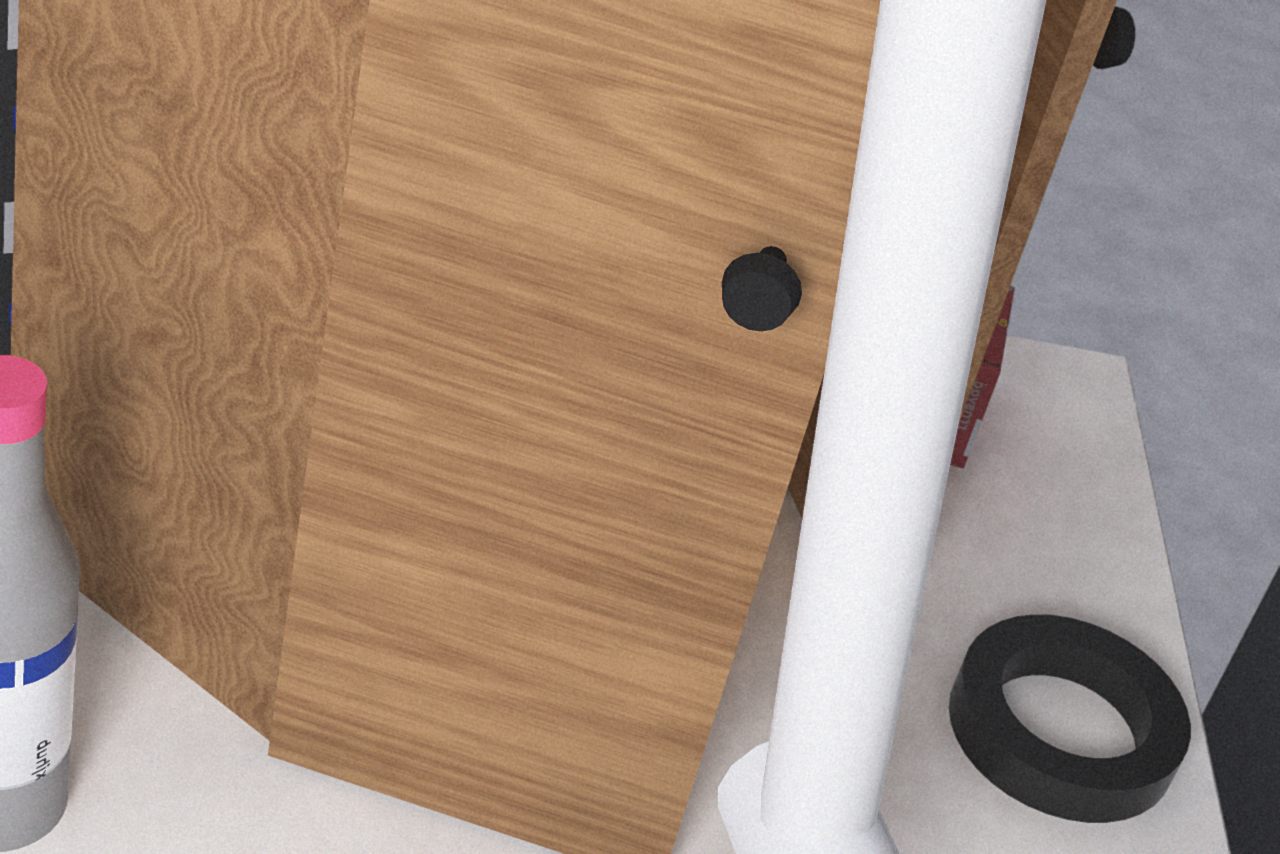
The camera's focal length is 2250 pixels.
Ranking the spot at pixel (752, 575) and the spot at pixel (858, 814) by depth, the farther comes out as the spot at pixel (752, 575).
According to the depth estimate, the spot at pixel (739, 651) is 111.3 cm from the camera.
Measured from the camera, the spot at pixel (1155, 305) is 261.2 cm away.
